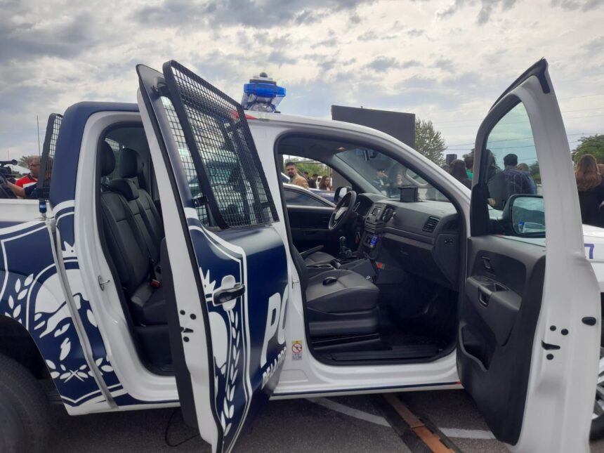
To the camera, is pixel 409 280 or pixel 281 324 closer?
pixel 281 324

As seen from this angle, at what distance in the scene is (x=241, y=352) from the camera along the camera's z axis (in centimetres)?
158

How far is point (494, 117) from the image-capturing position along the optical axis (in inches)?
73.1

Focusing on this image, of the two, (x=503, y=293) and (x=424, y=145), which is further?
(x=424, y=145)

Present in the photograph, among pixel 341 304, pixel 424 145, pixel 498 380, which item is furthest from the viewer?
pixel 424 145

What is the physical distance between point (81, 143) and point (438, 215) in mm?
1928

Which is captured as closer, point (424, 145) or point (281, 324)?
point (281, 324)

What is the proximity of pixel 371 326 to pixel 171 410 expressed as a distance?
4.20 feet

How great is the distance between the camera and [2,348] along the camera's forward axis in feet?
6.07

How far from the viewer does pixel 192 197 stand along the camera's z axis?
1488 mm

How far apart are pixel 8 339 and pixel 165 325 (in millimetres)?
673

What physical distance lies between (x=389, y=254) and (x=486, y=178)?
122cm

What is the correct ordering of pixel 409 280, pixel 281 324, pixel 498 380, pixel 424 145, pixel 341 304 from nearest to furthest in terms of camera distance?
pixel 498 380 → pixel 281 324 → pixel 341 304 → pixel 409 280 → pixel 424 145

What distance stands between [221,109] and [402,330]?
193cm

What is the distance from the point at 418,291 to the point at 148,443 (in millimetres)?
1948

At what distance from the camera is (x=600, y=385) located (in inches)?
86.3

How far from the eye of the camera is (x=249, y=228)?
179cm

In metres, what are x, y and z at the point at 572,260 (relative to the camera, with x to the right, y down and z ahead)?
(0.89, 0.11, 1.37)

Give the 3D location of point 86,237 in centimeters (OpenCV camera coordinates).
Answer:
(-89, 5, 172)

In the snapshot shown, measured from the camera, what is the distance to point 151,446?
2139 mm

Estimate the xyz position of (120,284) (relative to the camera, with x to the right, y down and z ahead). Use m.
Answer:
(-0.85, 0.27, 1.94)

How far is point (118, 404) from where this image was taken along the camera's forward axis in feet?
5.99

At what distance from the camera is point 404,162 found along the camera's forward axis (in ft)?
7.38
